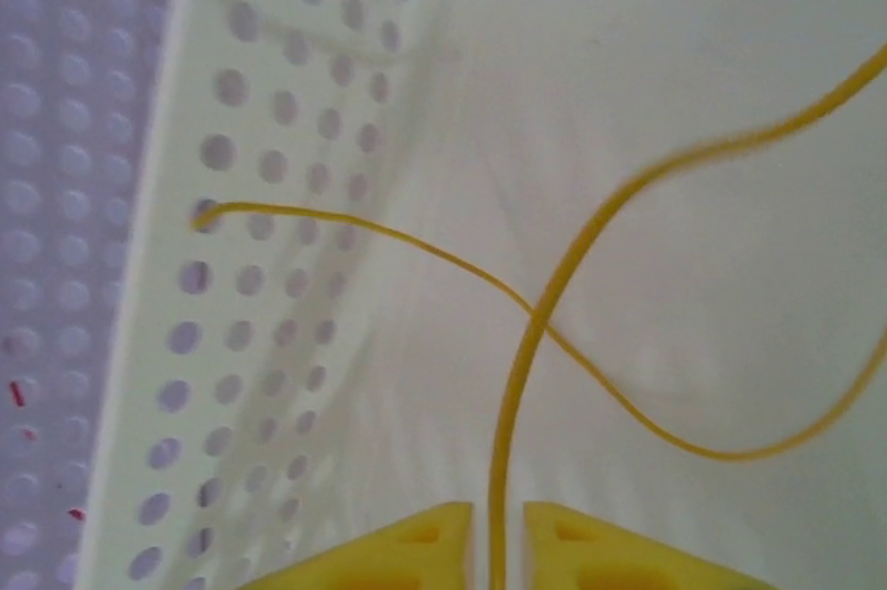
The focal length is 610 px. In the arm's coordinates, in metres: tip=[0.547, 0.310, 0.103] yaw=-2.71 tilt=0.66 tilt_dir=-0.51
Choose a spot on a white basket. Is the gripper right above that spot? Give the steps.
White basket: at (475, 82)
Where the gripper would land: (618, 448)
Gap right in the picture ≈ -0.039 m
Gap up in the picture ≈ 0.107 m
Picture right, in the arm's axes = (cos(yaw), sin(yaw)) = (cos(-2.71), sin(-2.71)) = (-0.908, -0.418)
Picture up, in the arm's axes = (-sin(yaw), cos(yaw)) = (0.418, -0.908)
Move = gap right × picture right + gap up × picture up = -0.039 × (-0.908, -0.418) + 0.107 × (0.418, -0.908) = (0.080, -0.081) m
New position = tip + move = (0.547, 0.310) + (0.080, -0.081) = (0.627, 0.229) m
Distance to move = √(0.080² + (-0.081)²) = 0.114 m
Lined up (within 0.02 m)? 0.114 ≥ 0.02, so no
